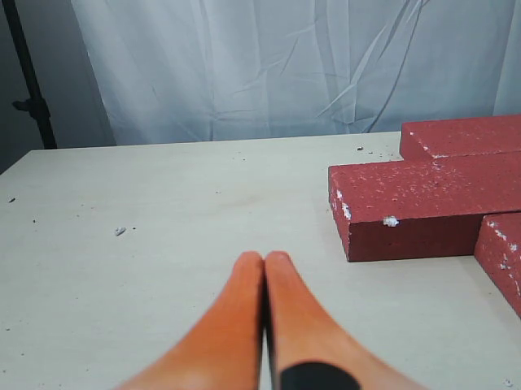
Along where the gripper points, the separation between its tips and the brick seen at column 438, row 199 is 27.2cm.
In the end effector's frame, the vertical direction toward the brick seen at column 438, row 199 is down.
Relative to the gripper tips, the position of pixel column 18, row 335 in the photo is lower.
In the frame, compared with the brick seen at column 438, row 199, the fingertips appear lower.
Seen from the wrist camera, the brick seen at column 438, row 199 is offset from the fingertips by 17.9cm right.
